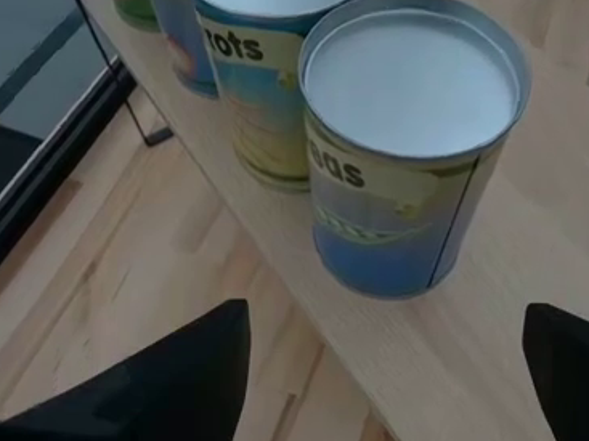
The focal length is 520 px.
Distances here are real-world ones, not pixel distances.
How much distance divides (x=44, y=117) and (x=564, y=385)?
1819 millimetres

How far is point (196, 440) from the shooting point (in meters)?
0.08

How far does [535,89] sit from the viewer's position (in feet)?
0.90

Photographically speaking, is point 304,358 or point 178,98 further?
point 304,358

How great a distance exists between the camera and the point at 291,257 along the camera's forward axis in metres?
0.23

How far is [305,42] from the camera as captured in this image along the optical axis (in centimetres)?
16.1

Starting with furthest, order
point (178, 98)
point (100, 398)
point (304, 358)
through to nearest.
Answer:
point (304, 358) > point (178, 98) > point (100, 398)

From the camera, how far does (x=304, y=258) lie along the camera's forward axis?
0.759 ft

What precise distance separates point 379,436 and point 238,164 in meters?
0.19

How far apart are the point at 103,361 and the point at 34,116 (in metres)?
1.54

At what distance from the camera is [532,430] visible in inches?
7.29

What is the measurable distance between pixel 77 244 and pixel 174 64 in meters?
0.19

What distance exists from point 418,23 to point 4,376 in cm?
34.4

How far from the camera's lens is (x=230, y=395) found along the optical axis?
92mm

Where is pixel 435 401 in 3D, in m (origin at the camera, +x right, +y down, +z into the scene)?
(0.055, 0.070, 0.194)

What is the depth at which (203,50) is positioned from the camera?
255 millimetres

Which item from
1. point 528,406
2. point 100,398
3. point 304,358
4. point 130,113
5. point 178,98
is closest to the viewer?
point 100,398

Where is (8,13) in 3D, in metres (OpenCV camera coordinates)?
(-0.982, -0.716, 1.937)

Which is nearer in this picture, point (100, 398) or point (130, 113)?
point (100, 398)

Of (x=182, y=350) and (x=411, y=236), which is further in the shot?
(x=411, y=236)

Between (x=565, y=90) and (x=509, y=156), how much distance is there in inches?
2.37

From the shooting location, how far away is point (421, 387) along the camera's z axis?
0.20 m

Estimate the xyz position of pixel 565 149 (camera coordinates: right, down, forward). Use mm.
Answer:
(139, -36, 253)
